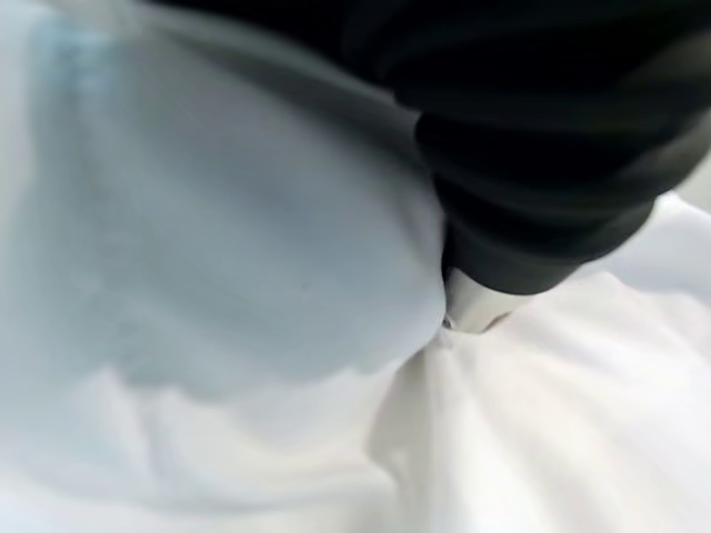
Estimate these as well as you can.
### How far into the scene is point 34,503, counting from the camera? Tell me briefly.
About 12.1cm from the camera.

### How far into the scene is point 380,88, counting from the camera? Tell me briefly.
About 8.4cm from the camera.

### How far into the scene is point 72,460, counting from the camera? Tell me briefly.
About 12.6cm from the camera.

